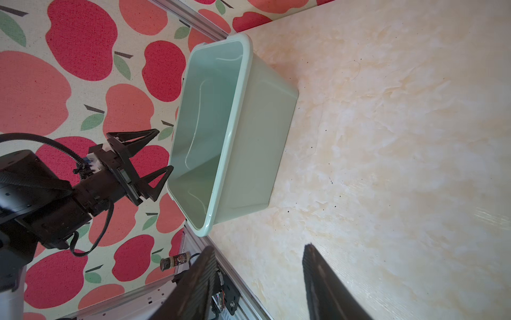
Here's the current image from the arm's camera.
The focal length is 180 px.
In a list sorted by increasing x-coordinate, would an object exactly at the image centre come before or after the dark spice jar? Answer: after
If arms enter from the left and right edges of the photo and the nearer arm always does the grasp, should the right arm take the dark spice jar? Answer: no
